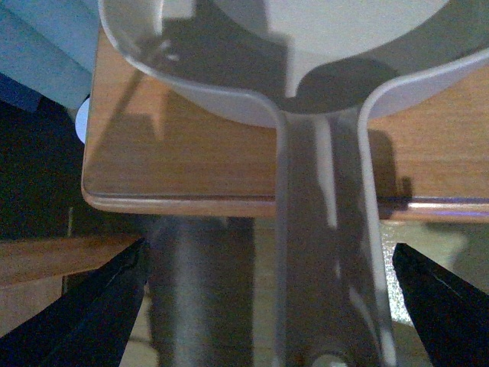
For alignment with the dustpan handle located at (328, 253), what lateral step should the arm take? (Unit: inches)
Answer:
Right 0.7 inches
